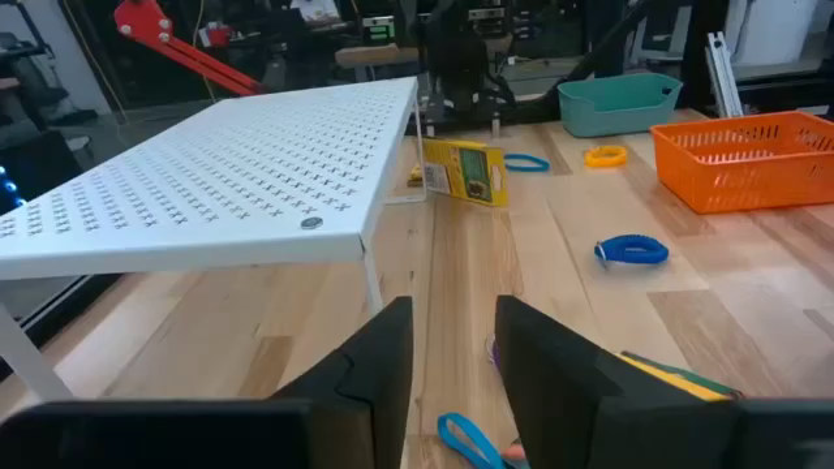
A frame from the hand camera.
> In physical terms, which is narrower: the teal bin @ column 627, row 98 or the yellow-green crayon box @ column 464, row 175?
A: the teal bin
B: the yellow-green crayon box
B: the yellow-green crayon box
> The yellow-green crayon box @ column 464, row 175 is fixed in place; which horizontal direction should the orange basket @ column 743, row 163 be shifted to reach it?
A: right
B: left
B: left
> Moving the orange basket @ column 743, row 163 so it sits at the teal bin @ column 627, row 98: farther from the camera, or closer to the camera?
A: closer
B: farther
B: farther
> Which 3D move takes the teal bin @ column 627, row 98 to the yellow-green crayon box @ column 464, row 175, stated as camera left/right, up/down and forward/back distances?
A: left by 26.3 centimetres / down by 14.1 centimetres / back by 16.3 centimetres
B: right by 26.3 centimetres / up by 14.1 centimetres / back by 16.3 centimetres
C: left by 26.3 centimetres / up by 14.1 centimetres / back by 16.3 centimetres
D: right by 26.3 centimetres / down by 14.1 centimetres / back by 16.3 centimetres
A: left by 26.3 centimetres / down by 14.1 centimetres / back by 16.3 centimetres
